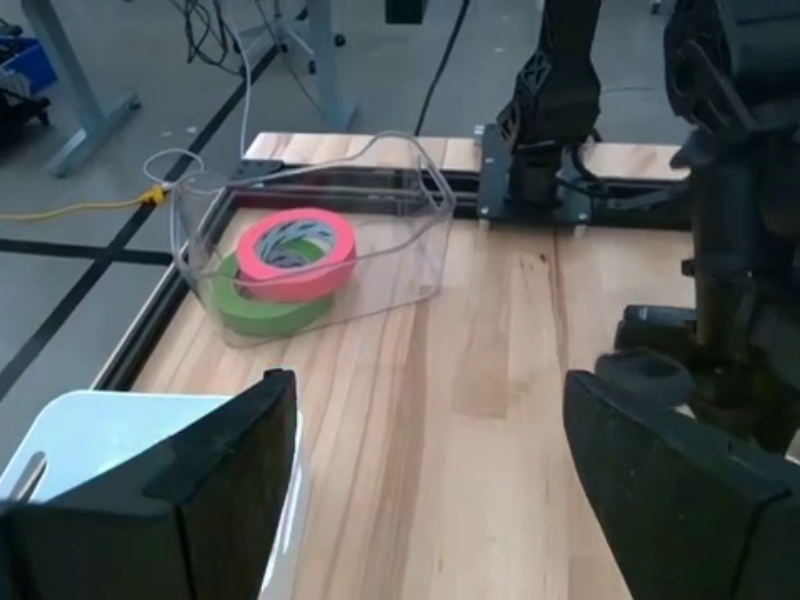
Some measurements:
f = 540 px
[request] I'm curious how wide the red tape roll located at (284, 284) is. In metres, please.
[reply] Approximately 0.120 m.
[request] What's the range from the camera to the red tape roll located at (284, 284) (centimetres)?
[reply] Approximately 50.9 cm.
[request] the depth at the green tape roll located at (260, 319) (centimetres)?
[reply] Approximately 51.5 cm.
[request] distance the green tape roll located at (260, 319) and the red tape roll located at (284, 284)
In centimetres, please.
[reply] Approximately 4.1 cm.
